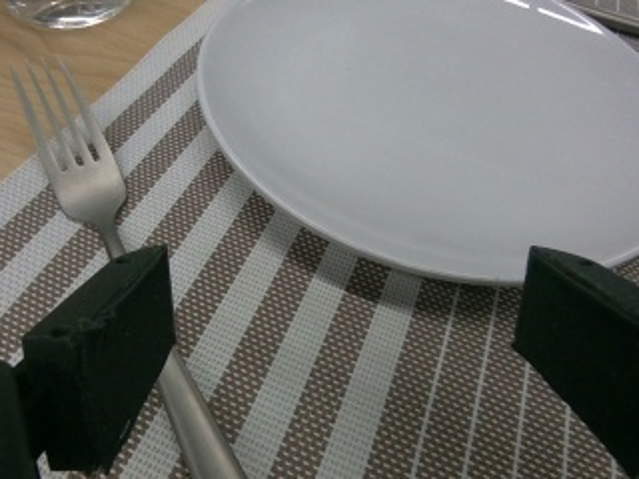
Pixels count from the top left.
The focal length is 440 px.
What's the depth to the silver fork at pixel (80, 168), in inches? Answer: around 6.2 in
